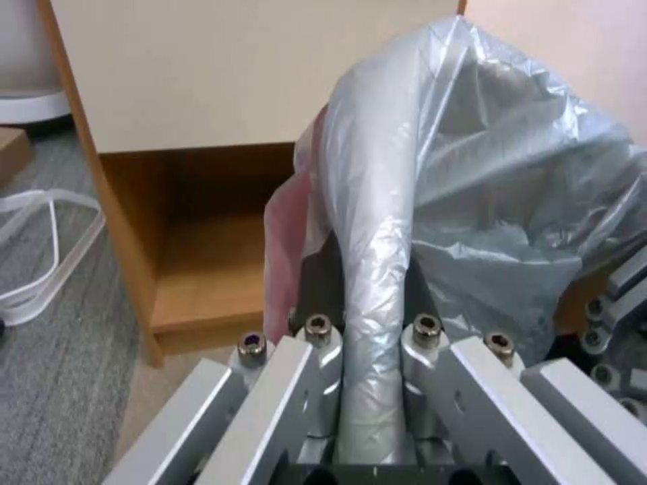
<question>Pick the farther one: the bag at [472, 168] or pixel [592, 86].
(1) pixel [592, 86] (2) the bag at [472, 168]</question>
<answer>1</answer>
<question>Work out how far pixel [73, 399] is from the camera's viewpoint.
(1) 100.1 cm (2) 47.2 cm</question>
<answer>2</answer>
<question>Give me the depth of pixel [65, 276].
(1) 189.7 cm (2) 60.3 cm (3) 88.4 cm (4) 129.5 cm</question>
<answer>2</answer>
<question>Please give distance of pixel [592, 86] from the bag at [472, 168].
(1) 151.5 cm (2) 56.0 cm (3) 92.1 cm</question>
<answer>3</answer>
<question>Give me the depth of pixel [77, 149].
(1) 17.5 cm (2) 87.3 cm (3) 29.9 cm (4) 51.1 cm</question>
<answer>2</answer>
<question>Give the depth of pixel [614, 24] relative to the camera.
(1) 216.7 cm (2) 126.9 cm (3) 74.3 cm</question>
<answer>3</answer>
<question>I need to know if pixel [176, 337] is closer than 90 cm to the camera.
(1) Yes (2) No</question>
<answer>1</answer>
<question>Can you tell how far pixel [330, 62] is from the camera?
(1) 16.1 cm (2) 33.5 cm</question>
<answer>2</answer>
